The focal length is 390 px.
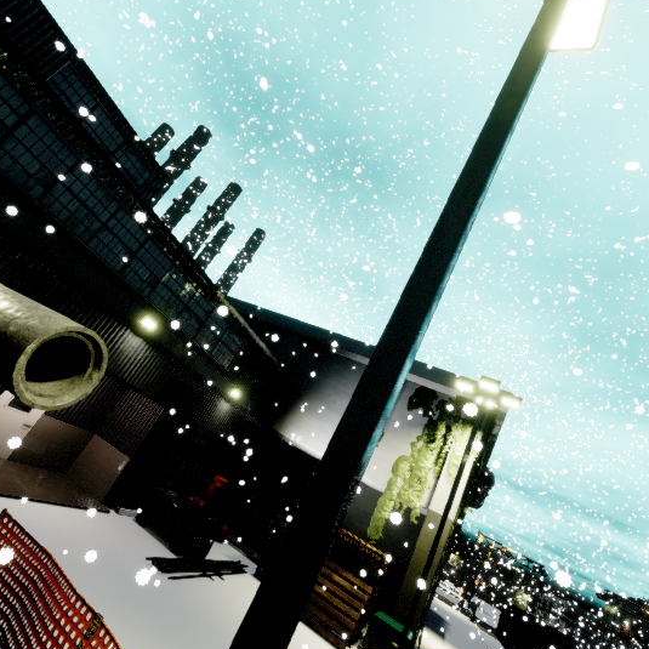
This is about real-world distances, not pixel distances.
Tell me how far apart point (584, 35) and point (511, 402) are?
12942mm

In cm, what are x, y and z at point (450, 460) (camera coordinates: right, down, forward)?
(526, 565, 1644)

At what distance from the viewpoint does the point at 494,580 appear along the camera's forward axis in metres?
9.10

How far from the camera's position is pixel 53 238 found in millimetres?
8914

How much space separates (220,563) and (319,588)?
3.42m

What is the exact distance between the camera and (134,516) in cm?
1317

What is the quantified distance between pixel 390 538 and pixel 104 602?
15272 millimetres

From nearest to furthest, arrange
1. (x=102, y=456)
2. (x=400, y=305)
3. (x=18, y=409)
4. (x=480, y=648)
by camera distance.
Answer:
(x=400, y=305)
(x=18, y=409)
(x=102, y=456)
(x=480, y=648)

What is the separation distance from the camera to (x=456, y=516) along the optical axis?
1576cm

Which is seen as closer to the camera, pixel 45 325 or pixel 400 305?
pixel 400 305

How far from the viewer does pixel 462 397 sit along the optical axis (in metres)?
17.7

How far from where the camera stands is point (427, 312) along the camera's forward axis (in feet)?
7.18

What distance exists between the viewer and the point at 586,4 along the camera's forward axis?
15.2 ft

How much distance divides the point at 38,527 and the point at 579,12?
44.0 ft

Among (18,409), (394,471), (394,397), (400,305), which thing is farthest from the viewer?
(394,471)

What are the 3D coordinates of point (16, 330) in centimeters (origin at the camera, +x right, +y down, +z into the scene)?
(-356, 7, 444)

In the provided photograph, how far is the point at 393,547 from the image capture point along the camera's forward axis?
19437 millimetres

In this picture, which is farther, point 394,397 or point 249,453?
point 249,453

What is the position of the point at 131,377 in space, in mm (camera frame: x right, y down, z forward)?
(-5967, 1639, 11974)

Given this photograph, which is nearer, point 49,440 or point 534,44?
point 534,44

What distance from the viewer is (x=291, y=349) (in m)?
21.4

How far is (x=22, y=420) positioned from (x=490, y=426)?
17.7 m

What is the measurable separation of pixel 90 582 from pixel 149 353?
6.22m
